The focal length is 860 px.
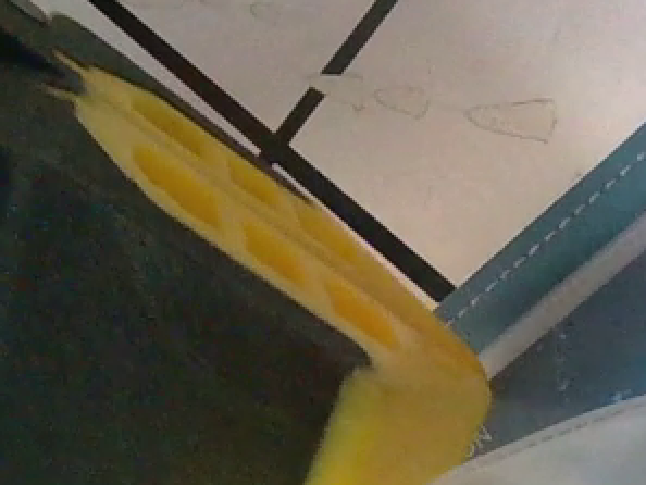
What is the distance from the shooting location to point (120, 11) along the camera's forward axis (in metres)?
0.187

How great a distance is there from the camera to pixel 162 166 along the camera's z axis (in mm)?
88

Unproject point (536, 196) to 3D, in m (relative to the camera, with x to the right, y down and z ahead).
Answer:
(0.034, -0.007, 0.135)

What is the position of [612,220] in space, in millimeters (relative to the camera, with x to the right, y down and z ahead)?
(42, -3, 123)

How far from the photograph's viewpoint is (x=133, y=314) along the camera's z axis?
73 millimetres

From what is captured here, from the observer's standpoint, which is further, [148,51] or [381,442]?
[148,51]

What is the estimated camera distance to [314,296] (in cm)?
8.7

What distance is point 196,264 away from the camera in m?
0.073

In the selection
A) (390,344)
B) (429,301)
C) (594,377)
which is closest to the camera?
(390,344)

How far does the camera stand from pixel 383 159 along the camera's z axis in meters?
0.149

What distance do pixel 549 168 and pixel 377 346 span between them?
0.061 metres

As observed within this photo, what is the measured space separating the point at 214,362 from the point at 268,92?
0.096 m

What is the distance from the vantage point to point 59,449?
0.250 feet

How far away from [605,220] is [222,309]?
71mm

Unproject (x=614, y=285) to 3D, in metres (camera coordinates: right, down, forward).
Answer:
(0.042, 0.006, 0.119)

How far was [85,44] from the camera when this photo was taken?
10.8 cm

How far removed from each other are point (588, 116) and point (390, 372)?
70 mm

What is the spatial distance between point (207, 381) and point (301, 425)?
10 mm

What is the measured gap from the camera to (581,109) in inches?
5.30

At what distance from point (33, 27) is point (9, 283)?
0.124 ft

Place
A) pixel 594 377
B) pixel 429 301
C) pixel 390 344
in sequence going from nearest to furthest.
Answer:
pixel 390 344
pixel 594 377
pixel 429 301

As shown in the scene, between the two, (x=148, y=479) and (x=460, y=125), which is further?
(x=460, y=125)
